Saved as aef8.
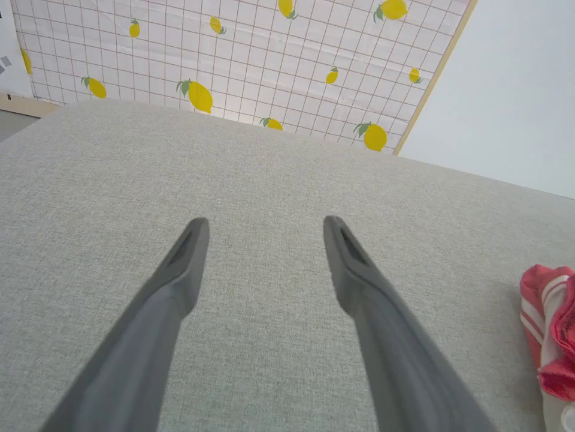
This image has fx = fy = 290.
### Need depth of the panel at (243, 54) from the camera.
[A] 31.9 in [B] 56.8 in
[A] 31.9 in

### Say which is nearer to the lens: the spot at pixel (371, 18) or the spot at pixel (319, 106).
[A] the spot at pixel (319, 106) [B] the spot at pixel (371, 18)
[B] the spot at pixel (371, 18)

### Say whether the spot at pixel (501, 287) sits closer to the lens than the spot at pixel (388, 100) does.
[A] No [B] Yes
[B] Yes

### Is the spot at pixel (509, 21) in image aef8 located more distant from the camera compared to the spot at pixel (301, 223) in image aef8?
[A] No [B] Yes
[B] Yes

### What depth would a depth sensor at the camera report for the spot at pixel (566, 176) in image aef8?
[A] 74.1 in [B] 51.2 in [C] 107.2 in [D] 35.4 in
[B] 51.2 in

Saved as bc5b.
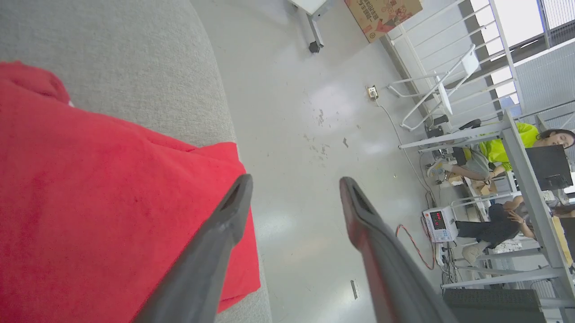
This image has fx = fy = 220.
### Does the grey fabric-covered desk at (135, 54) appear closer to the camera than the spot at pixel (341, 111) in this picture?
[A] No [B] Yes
[B] Yes

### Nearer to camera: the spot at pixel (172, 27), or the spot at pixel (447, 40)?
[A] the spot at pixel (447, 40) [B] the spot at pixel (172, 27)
[B] the spot at pixel (172, 27)

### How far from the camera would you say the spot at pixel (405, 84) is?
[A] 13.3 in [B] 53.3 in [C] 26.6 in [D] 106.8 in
[D] 106.8 in

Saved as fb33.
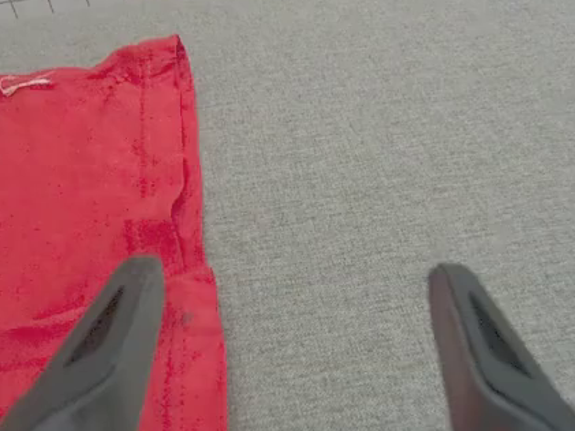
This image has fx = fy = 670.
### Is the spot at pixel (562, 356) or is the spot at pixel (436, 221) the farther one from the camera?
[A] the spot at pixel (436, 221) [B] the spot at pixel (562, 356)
[A] the spot at pixel (436, 221)

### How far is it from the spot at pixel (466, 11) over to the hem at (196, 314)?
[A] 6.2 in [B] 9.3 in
[B] 9.3 in

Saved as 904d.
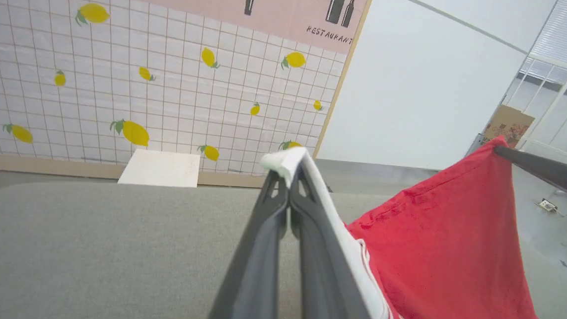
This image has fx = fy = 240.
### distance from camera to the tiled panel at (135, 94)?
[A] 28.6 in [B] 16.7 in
[A] 28.6 in

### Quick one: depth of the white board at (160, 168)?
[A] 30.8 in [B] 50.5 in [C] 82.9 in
[A] 30.8 in

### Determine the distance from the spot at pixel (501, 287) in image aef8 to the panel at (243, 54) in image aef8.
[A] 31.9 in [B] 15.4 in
[A] 31.9 in

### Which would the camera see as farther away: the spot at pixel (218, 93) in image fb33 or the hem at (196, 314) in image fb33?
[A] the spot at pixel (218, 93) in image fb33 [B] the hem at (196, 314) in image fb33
[A] the spot at pixel (218, 93) in image fb33

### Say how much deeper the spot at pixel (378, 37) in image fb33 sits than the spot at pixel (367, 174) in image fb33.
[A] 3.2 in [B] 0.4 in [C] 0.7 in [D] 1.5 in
[A] 3.2 in

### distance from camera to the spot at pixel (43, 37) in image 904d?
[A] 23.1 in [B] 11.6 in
[A] 23.1 in

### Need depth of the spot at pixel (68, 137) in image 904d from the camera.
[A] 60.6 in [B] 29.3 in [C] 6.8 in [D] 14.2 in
[B] 29.3 in

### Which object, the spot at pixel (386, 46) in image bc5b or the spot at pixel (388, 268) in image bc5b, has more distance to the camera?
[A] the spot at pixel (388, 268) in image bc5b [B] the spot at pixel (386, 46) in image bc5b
[B] the spot at pixel (386, 46) in image bc5b

